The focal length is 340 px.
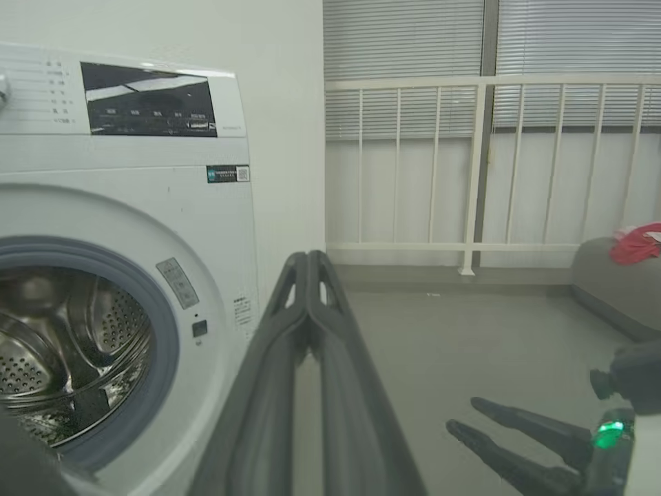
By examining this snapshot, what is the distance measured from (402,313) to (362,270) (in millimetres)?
541

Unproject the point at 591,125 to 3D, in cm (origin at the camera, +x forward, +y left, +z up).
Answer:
(156.4, -122.6, 58.0)

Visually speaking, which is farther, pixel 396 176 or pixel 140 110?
pixel 396 176

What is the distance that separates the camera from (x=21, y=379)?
0.676 m

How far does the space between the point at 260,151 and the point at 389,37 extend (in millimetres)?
1004

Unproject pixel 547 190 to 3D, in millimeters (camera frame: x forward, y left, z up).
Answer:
(1700, -1088, 290)

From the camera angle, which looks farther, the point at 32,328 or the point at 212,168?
the point at 32,328

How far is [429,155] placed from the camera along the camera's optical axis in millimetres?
1812

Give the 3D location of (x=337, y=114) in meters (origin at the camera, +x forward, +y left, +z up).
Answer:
(1.737, -0.030, 0.693)

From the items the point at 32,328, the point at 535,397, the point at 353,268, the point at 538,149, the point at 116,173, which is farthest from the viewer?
the point at 353,268

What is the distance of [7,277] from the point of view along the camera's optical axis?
0.628 meters

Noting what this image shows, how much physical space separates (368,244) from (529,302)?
0.875 metres

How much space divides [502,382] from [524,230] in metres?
0.937

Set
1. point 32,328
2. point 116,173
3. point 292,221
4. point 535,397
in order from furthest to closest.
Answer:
1. point 292,221
2. point 535,397
3. point 32,328
4. point 116,173

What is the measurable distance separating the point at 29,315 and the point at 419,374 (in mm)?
1081

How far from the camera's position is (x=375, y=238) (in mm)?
2040

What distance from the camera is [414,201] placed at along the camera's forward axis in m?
1.925

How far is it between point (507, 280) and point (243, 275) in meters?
1.722

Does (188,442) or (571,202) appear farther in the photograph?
(571,202)

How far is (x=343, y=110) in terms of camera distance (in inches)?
67.48

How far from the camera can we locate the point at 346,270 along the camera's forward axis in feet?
6.707

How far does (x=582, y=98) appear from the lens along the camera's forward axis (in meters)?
1.533

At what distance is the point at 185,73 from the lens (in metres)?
0.440
